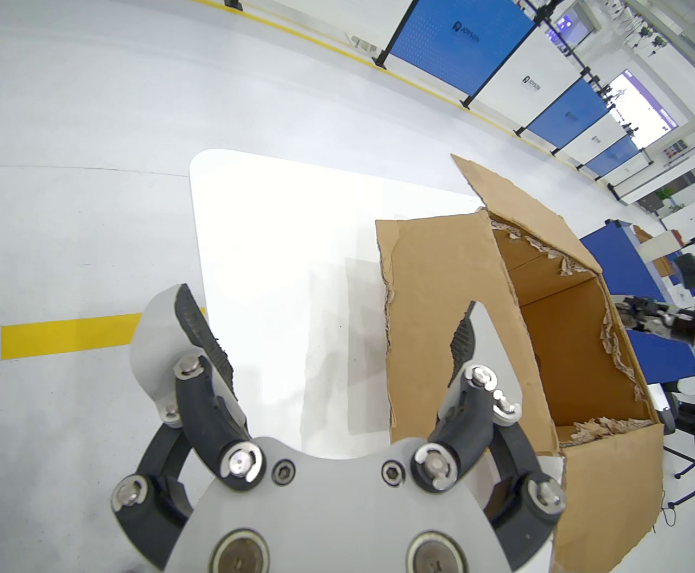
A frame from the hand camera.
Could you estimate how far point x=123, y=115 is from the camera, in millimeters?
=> 1067 mm
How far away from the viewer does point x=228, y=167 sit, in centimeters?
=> 33.7 cm
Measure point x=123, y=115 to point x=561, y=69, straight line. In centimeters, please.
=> 458.8 cm
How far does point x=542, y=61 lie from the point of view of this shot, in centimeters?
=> 277.8 cm
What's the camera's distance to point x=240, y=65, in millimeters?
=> 1557 mm
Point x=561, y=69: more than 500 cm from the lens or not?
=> no
